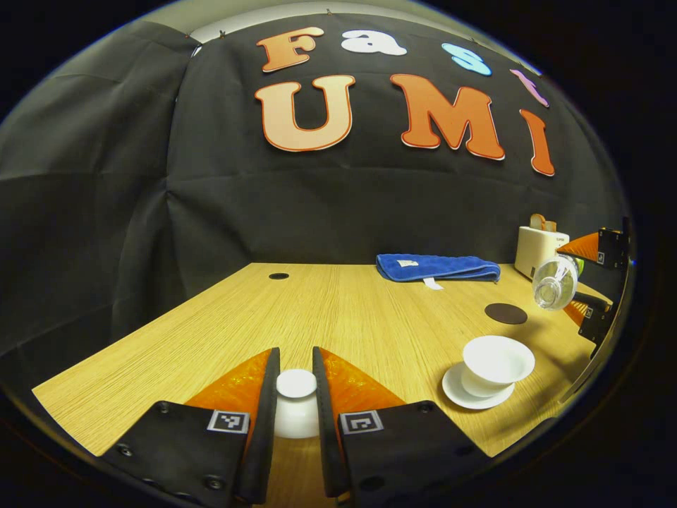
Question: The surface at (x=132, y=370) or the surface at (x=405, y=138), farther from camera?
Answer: surface at (x=405, y=138)

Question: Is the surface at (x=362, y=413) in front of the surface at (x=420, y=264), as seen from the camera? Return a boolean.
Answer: True

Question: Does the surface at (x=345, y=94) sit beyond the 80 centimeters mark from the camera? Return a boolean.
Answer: False

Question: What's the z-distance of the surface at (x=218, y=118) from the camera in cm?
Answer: 54.5

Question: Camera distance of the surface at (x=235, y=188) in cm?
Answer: 63.2

